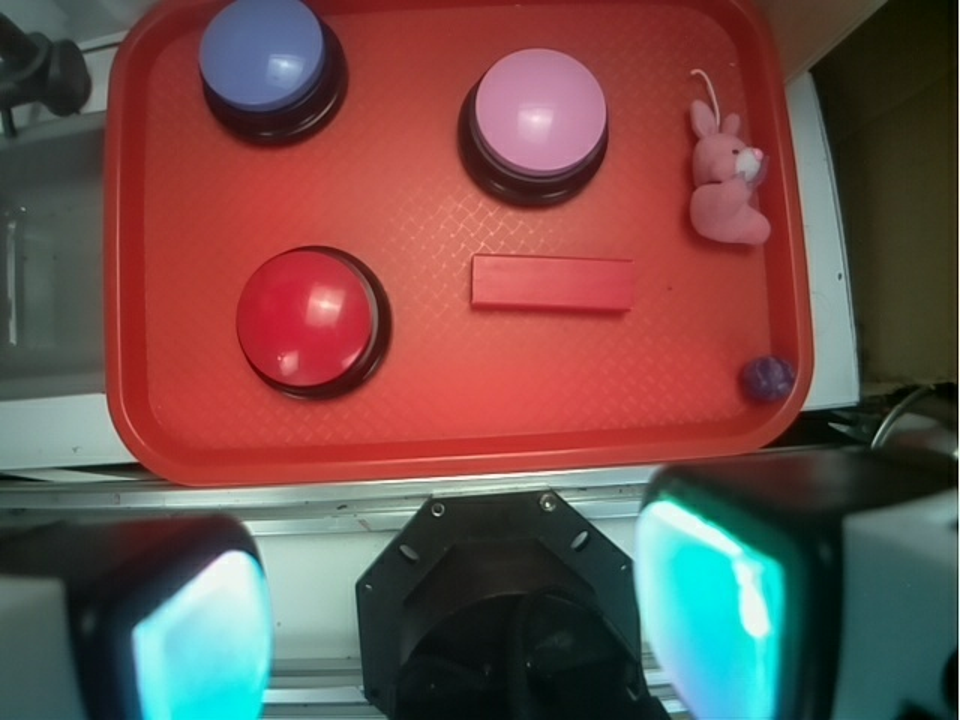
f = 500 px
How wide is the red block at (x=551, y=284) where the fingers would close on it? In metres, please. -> around 0.031m
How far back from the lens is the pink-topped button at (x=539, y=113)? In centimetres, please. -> around 25.4cm
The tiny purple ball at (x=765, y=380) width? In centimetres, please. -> around 2.9cm
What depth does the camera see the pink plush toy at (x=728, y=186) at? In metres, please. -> around 0.264m
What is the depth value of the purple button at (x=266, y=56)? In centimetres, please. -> around 26.3cm
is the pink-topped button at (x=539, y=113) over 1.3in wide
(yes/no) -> yes
